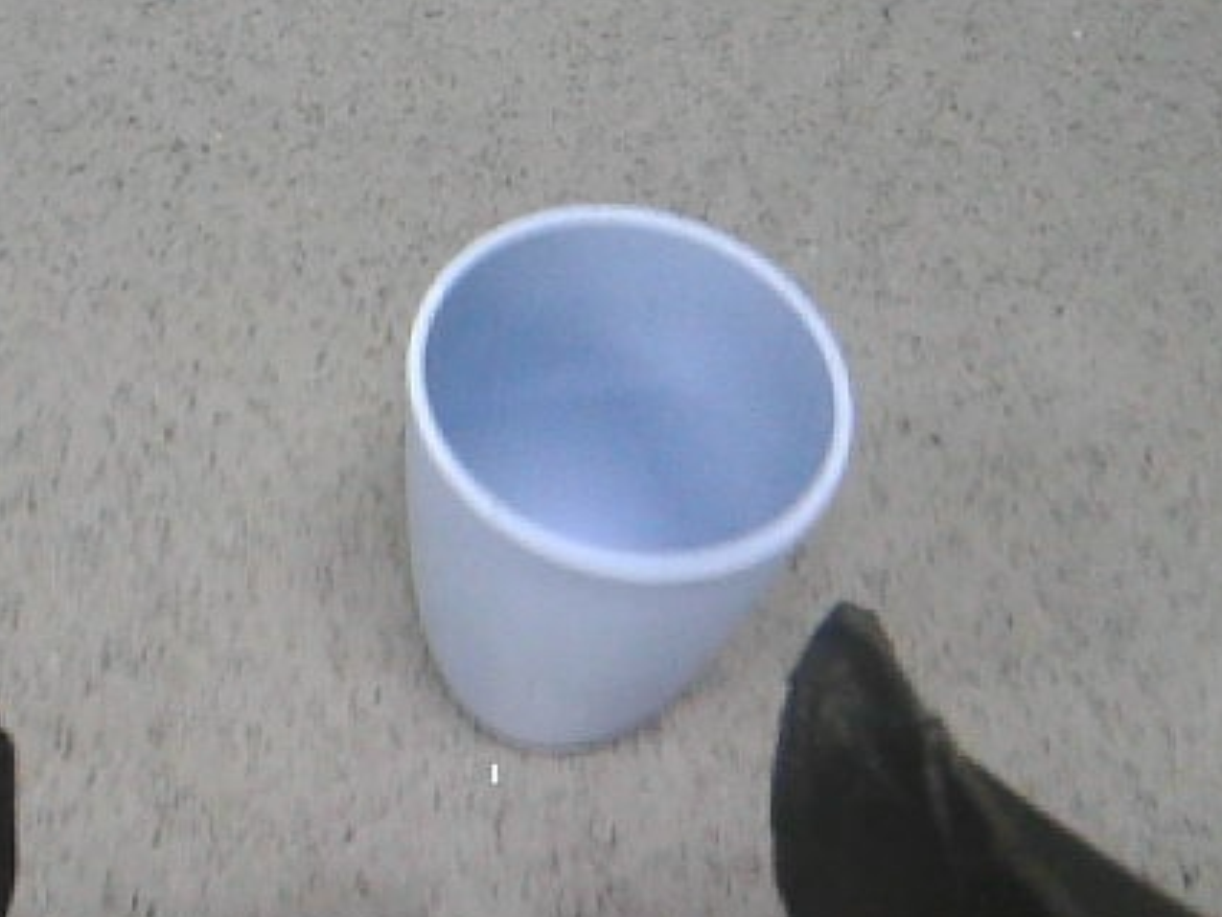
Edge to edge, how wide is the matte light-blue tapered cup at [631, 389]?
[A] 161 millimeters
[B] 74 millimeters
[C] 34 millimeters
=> [B] 74 millimeters
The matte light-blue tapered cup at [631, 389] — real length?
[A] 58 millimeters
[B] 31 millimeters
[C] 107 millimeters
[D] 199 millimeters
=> [C] 107 millimeters
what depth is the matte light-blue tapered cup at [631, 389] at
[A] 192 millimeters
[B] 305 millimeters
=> [B] 305 millimeters
